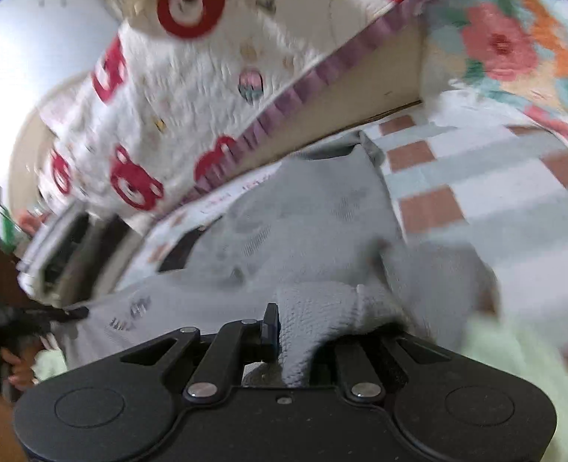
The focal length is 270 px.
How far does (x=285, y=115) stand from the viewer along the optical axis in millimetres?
565

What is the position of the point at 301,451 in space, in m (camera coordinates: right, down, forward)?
(0.003, 0.039, 0.038)

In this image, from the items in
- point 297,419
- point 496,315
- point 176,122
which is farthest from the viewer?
point 176,122

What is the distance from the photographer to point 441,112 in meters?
0.40

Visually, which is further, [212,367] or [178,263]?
[178,263]

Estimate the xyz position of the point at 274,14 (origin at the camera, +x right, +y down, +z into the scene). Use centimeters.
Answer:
(-1.9, -43.0, 42.5)

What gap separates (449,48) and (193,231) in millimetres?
670

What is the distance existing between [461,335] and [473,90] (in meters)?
0.46

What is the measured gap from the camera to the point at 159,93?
0.59 m

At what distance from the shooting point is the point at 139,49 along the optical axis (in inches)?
20.61

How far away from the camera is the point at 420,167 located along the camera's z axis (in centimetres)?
33.4

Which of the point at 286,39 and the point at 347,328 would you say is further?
the point at 286,39

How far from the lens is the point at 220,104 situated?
58.7 cm

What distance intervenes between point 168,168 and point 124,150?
0.561ft

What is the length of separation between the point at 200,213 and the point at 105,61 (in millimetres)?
563

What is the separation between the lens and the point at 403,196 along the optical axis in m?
0.31

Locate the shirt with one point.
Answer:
[310, 227]

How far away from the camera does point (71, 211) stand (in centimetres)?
62.7
